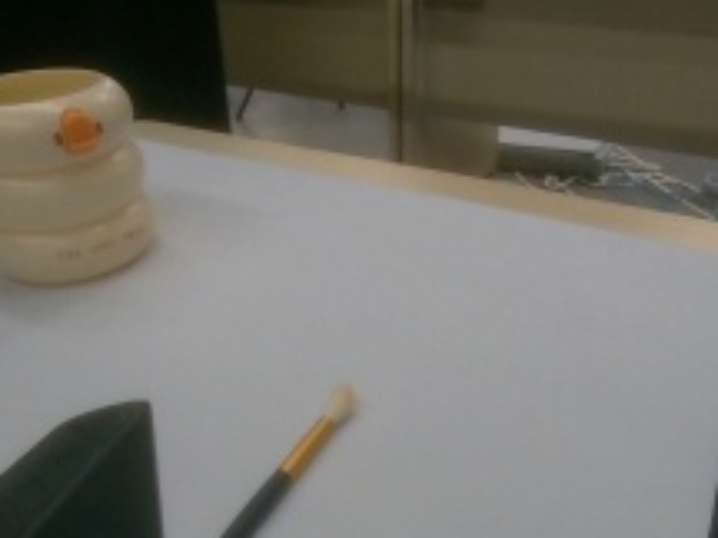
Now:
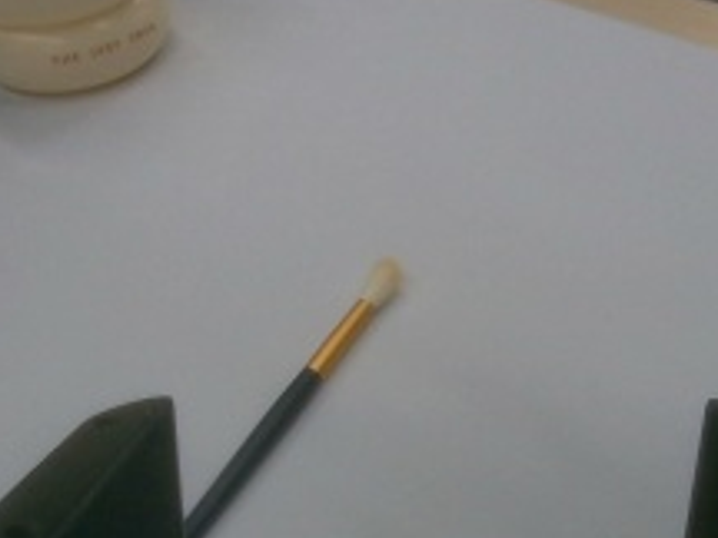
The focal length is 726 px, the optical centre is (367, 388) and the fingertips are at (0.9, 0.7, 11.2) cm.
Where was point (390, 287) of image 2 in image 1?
[347, 408]
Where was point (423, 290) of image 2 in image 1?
[379, 410]
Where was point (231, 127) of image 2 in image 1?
[207, 301]
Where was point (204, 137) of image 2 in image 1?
[185, 309]
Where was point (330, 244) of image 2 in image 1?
[294, 379]
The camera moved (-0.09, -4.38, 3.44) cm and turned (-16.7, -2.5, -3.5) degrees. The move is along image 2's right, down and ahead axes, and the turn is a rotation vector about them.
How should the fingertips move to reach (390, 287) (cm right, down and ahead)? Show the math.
Match in image 1: (347, 408)
Lens distortion: small
Without the rotation = (347, 408) rotated by (16.7, 2.5, 3.5) degrees = (384, 192)
Disparity in y = 192 - 287 = -95 px
Pixels from centre = 192 - 388 = -196 px
Depth = (focal length * move down - pixels from centre * move ahead) / disparity = (726 * (-4.38) - (-196) * 3.44) / (-95) = (-3179.88 - (-674.24)) / (-95) = -2505.64 / (-95) = 26.4 cm
Right of the camera = (x - centre x) * depth / focal length = (390 - 367) * 26.4 / 726 = 0.8 cm
Down from the camera = (y - centre y) * depth / focal length = (287 - 388) * 26.4 / 726 = -3.7 cm
Offset = (right, down, depth) - fingertips = (0.8, -3.7, 26.4) - (0.9, 0.7, 11.2) = (-0.1, -4.4, 15.2) cm
If I closed now, would that point be between the fingertips? no
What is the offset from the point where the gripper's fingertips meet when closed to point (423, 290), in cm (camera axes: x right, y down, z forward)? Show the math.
Match in image 1: (379, 410)
Lens distortion: small
Without the rotation = (379, 410) rotated by (16.7, 2.5, 3.5) degrees = (417, 196)
Disparity in y = 196 - 290 = -94 px
Pixels from centre = 196 - 388 = -192 px
Depth = (focal length * move down - pixels from centre * move ahead) / disparity = (726 * (-4.38) - (-192) * 3.44) / (-94) = (-3179.88 - (-660.48)) / (-94) = -2519.4 / (-94) = 26.8 cm
Right of the camera = (x - centre x) * depth / focal length = (423 - 367) * 26.8 / 726 = 2.1 cm
Down from the camera = (y - centre y) * depth / focal length = (290 - 388) * 26.8 / 726 = -3.6 cm
Offset = (right, down, depth) - fingertips = (2.1, -3.6, 26.8) - (0.9, 0.7, 11.2) = (1.2, -4.3, 15.6) cm
If I closed now, would that point be between the fingertips? no
